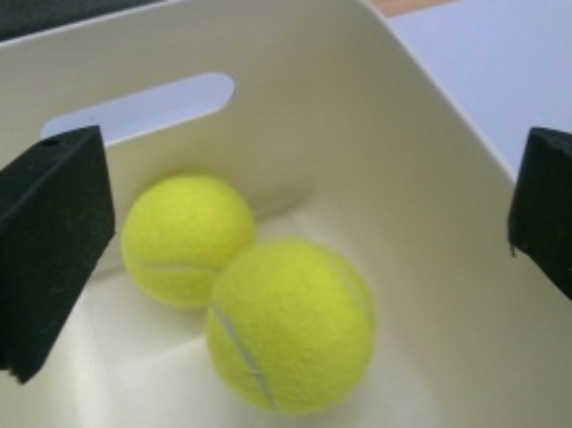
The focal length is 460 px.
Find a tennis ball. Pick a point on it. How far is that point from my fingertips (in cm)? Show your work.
Where the fingertips would meet: at (302, 169), depth ~ 10.8 cm
Tennis ball: at (290, 311), depth ~ 16.6 cm
Ahead = object depth - fingertip depth = 16.6 - 10.8 = 5.8 cm
Right of the fingertips ~ -0.2 cm
Down from the fingertips ~ 4.8 cm
Distance = sqrt(ahead**2 + right**2 + down**2) = sqrt(5.8**2 + (-0.2)**2 + 4.8**2) = 7.5 cm
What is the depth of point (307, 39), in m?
0.186
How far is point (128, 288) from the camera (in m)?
0.255
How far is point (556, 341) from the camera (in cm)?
13.3
